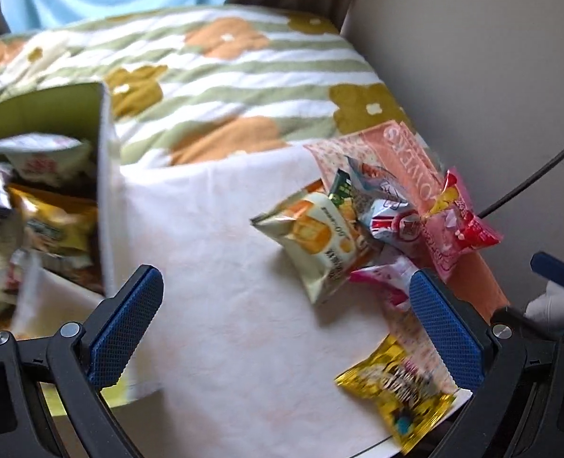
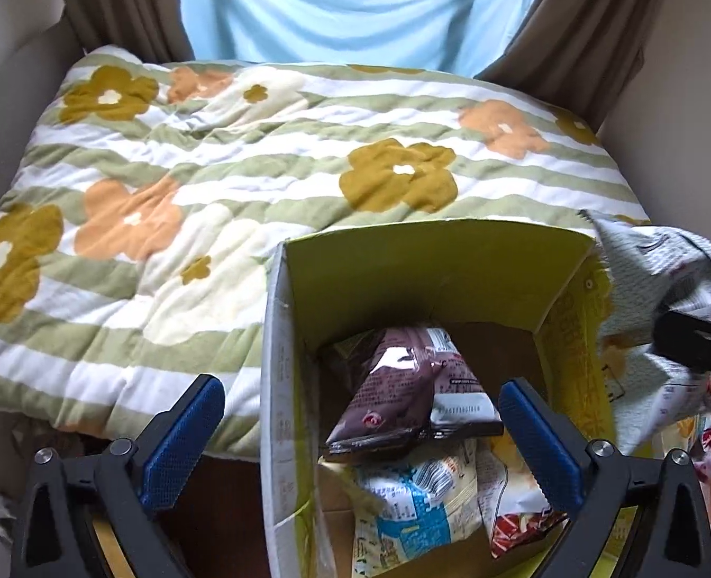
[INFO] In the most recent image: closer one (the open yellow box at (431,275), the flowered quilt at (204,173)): The open yellow box
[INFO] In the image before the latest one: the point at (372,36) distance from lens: 996 mm
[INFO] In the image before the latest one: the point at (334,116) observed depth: 720 mm
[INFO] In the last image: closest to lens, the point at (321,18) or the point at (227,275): The point at (227,275)
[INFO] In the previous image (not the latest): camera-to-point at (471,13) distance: 560 mm
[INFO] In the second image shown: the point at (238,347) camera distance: 433 mm
